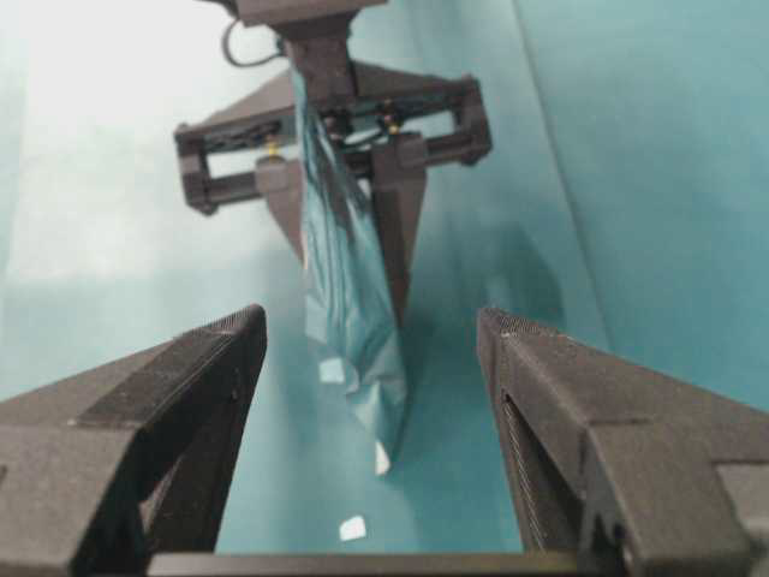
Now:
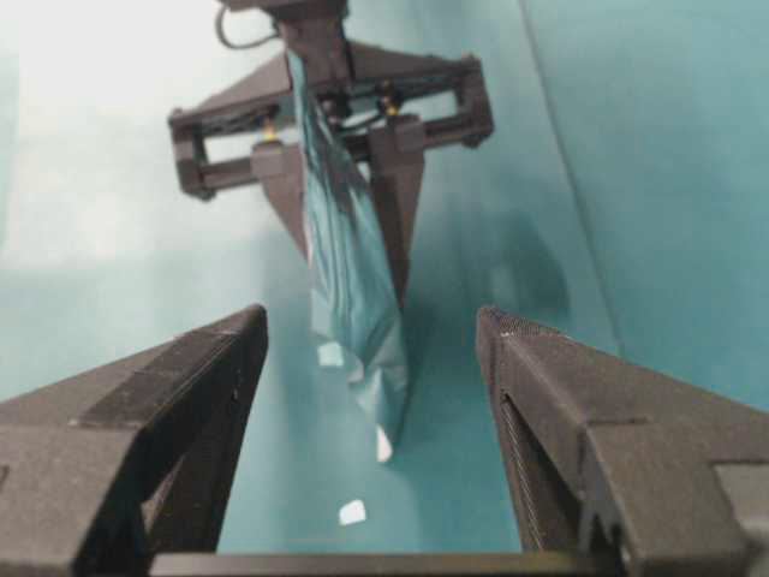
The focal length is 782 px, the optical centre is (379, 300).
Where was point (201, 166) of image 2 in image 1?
[205, 180]
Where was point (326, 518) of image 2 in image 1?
[327, 533]
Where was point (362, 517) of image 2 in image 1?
[362, 533]
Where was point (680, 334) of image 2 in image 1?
[677, 350]
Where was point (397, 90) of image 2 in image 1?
[397, 109]
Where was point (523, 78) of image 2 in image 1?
[522, 98]
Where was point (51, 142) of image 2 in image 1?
[57, 158]
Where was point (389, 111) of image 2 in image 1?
[391, 128]
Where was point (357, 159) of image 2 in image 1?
[358, 175]
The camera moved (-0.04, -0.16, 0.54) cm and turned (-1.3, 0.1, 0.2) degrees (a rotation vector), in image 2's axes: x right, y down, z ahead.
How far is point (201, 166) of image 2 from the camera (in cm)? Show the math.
Same point in image 1: (205, 180)
Lens distortion: small
Without the rotation = (205, 180) rotated by (1.3, -0.1, -0.2) degrees = (202, 162)
Shift in y = 162 - 166 = -4 px, too small to triangulate
Depth ≈ 37.2 cm
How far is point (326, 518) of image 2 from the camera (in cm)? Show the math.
Same point in image 1: (327, 533)
Lens distortion: small
Without the rotation = (327, 533) rotated by (1.3, -0.1, -0.2) degrees = (327, 514)
Shift in y = 514 - 518 = -4 px, too small to triangulate
Depth ≈ 38.0 cm
